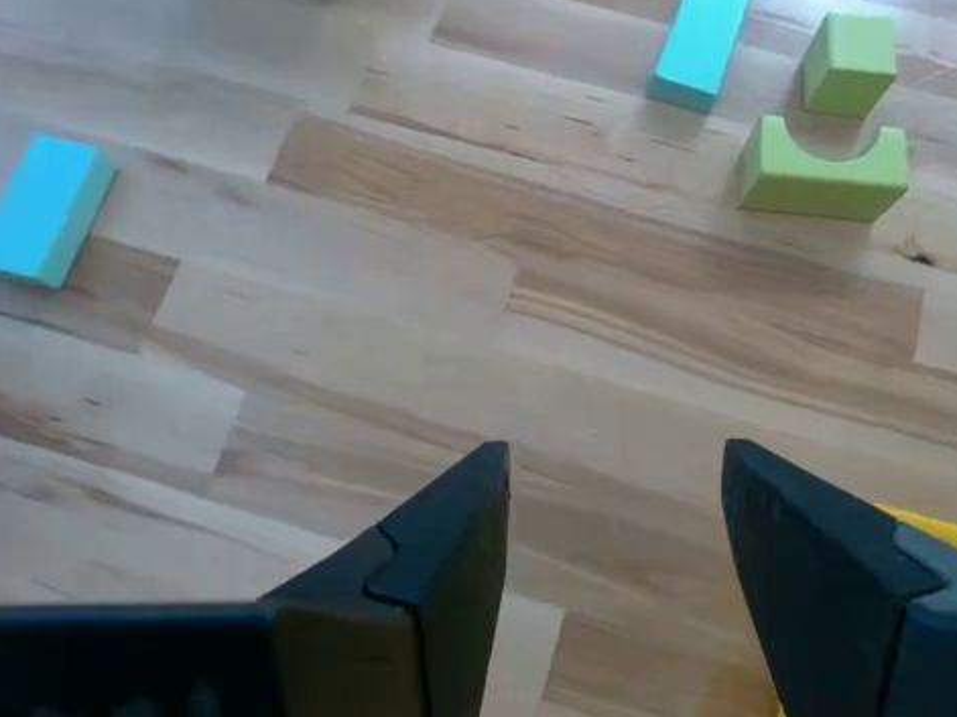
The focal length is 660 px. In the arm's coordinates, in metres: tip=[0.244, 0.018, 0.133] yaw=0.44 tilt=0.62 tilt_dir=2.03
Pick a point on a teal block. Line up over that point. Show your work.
Teal block: at (35, 232)
Where the gripper would land: (593, 503)
Error right in the picture ≈ -0.229 m
Error up in the picture ≈ 0.107 m
Picture right, in the arm's axes = (cos(yaw), sin(yaw)) = (cos(0.44), sin(0.44)) = (0.905, 0.426)
Picture up, in the arm's axes = (-sin(yaw), cos(yaw)) = (-0.426, 0.905)
Move = error right * picture right + error up * picture up = -0.229 * (0.905, 0.426) + 0.107 * (-0.426, 0.905) = (-0.253, -0.001) m
Goal = tip + move = (0.244, 0.018) + (-0.253, -0.001) = (-0.009, 0.017) m
Distance to move = sqrt((-0.253)^2 + (-0.001)^2) = 0.253 m
Lined up before moving (within 0.02 m)? 0.253 >= 0.02, so no
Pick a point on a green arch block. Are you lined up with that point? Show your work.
Green arch block: at (795, 181)
Where the gripper would land: (593, 503)
Error right in the picture ≈ 0.083 m
Error up in the picture ≈ 0.128 m
Picture right, in the arm's axes = (cos(yaw), sin(yaw)) = (cos(0.44), sin(0.44)) = (0.905, 0.426)
Picture up, in the arm's axes = (-sin(yaw), cos(yaw)) = (-0.426, 0.905)
Move = error right * picture right + error up * picture up = 0.083 * (0.905, 0.426) + 0.128 * (-0.426, 0.905) = (0.021, 0.151) m
Goal = tip + move = (0.244, 0.018) + (0.021, 0.151) = (0.265, 0.169) m
Distance to move = sqrt(0.021^2 + 0.151^2) = 0.152 m
Lined up (within 0.02 m)? 0.152 >= 0.02, so no
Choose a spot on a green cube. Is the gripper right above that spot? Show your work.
Green cube: at (848, 66)
Where the gripper would land: (593, 503)
Error right in the picture ≈ 0.109 m
Error up in the picture ≈ 0.181 m
Picture right, in the arm's axes = (cos(yaw), sin(yaw)) = (cos(0.44), sin(0.44)) = (0.905, 0.426)
Picture up, in the arm's axes = (-sin(yaw), cos(yaw)) = (-0.426, 0.905)
Move = error right * picture right + error up * picture up = 0.109 * (0.905, 0.426) + 0.181 * (-0.426, 0.905) = (0.022, 0.210) m
Goal = tip + move = (0.244, 0.018) + (0.022, 0.210) = (0.266, 0.228) m
Distance to move = sqrt(0.022^2 + 0.210^2) = 0.211 m
Lined up (within 0.02 m)? 0.211 >= 0.02, so no
